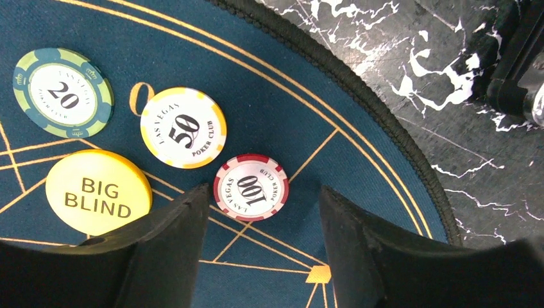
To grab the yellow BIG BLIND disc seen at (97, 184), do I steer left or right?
left
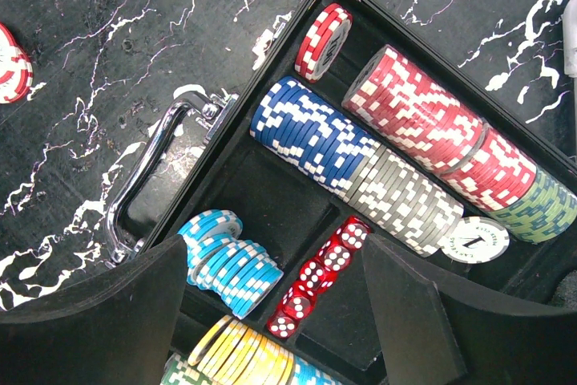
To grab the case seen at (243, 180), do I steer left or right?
left
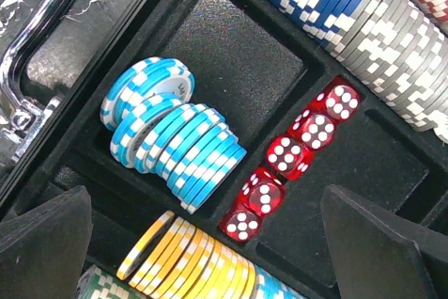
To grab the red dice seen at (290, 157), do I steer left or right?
right
